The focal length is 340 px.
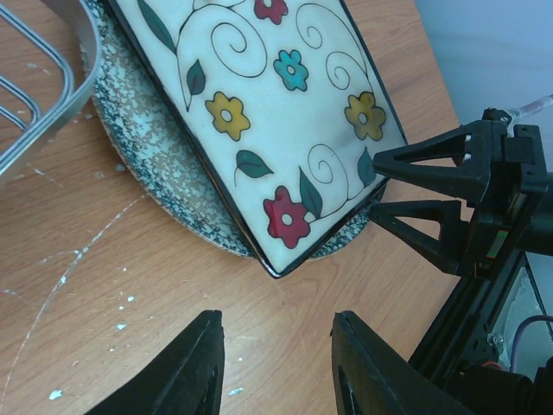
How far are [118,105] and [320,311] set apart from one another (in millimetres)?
212

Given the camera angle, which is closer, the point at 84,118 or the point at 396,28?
the point at 84,118

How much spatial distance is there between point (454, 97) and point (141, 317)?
54.7cm

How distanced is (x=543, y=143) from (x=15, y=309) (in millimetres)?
622

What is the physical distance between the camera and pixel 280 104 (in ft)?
0.845

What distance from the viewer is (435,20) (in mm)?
502

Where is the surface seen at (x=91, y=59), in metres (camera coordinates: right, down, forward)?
(-0.054, -0.044, 0.099)

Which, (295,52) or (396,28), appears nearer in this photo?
(295,52)

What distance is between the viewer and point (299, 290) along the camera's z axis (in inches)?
10.65

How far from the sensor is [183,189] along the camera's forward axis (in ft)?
0.692

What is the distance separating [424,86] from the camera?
1.469ft

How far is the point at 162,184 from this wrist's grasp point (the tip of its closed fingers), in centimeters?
13.2

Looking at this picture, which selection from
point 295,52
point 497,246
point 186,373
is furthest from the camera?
point 295,52

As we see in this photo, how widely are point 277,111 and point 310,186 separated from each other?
2.44 inches

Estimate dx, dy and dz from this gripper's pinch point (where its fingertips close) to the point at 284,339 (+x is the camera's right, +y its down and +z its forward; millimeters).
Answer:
(7, 64, 160)

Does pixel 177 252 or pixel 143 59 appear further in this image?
pixel 177 252

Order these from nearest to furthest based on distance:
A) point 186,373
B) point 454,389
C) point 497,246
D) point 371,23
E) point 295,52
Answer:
point 186,373 < point 497,246 < point 295,52 < point 454,389 < point 371,23

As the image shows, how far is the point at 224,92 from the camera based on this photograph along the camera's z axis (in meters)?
0.229

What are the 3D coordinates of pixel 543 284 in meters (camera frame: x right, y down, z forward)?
(0.462, 0.131, 0.573)

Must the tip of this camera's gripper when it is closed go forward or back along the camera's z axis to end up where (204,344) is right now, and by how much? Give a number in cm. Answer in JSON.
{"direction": "back", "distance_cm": 2.1}

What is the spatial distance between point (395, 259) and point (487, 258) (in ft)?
0.392

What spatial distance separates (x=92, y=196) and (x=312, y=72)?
7.78 inches

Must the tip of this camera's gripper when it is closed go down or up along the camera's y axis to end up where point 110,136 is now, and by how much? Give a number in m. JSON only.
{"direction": "up", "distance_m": 0.073}

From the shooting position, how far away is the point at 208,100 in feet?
0.717

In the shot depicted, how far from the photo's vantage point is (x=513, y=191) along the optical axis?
0.668 feet

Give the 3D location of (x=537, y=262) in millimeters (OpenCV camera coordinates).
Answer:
(443, 91, 563)

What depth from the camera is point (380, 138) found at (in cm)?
32.2
